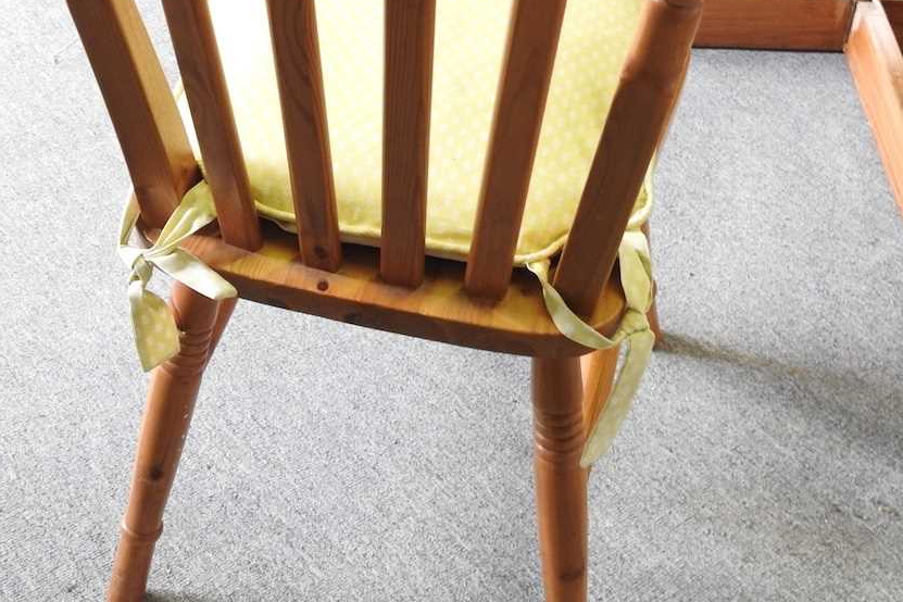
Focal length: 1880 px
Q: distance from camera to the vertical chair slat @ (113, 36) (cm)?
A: Around 115.9 centimetres.
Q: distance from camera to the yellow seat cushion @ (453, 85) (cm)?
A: Around 133.2 centimetres.
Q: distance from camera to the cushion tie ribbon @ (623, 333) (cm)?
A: Around 123.8 centimetres.
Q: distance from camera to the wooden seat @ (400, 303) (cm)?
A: Around 123.2 centimetres.
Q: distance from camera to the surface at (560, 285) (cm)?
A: Around 121.0 centimetres.
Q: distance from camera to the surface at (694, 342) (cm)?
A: Around 176.0 centimetres.
